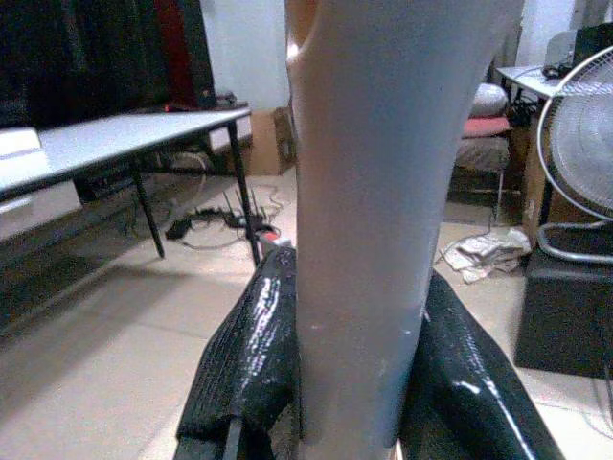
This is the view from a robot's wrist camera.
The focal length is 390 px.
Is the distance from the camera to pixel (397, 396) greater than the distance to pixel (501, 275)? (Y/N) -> N
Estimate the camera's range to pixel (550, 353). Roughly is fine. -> 96 cm
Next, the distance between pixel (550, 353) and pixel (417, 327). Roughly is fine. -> 111 cm
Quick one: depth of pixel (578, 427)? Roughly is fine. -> 85 cm
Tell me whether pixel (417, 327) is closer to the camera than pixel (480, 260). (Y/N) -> Y
